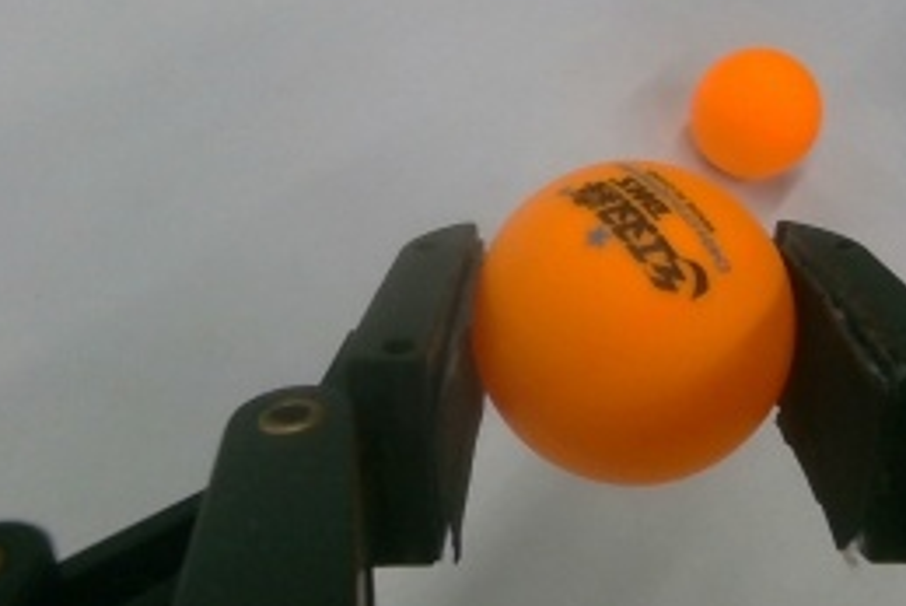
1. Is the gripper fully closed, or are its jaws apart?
The jaws are apart, being closed only as far as the object held between them allows.
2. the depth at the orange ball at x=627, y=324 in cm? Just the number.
7
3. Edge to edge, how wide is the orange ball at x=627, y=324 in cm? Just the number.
3
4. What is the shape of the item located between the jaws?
The item between the jaws is spherical.
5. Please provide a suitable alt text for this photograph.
A dark robotic gripper holds a printed orange ball above a pale surface, with another orange ball nearby.
